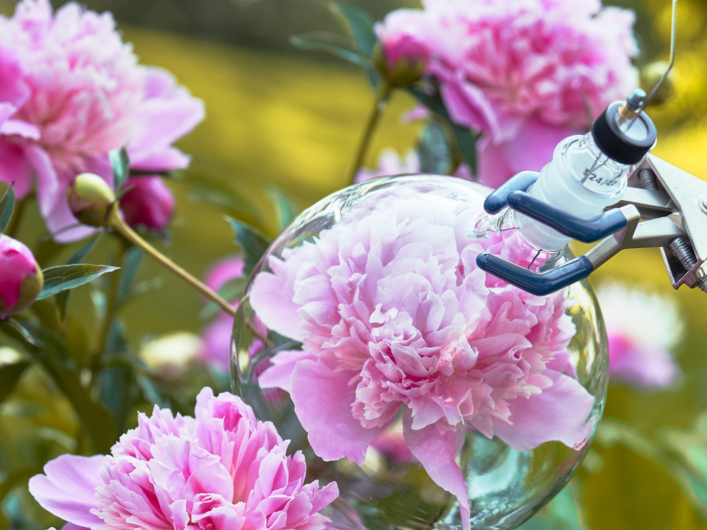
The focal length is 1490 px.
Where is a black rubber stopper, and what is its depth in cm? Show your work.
Position in the image: (620, 139)
Edges: (592, 123), (650, 150)
Apparent size = sqrt((650 - 592)**2 + (150 - 123)**2) = 64 px
Real size ~ 2.3 cm
Distance = focal length * real size / apparent size = 1490 * 2.3 / 64 = 53.5 cm
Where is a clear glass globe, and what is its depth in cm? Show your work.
Position in the image: (420, 364)
Edges: (292, 224), (543, 503)
Apparent size = sqrt((543 - 292)**2 + (503 - 224)**2) = 375 px
Real size ~ 14.8 cm
Distance = focal length * real size / apparent size = 1490 * 14.8 / 375 = 58.8 cm
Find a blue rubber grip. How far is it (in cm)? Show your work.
Position in the image: (566, 219)
Edges: (506, 200), (621, 229)
Apparent size = sqrt((621 - 506)**2 + (229 - 200)**2) = 119 px
Real size ~ 4.3 cm
Distance = focal length * real size / apparent size = 1490 * 4.3 / 119 = 53.8 cm
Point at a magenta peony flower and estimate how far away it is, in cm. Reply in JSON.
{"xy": [196, 521], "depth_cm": 55.9}
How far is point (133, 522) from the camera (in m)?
0.562
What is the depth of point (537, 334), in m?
0.582
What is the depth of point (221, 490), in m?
0.565
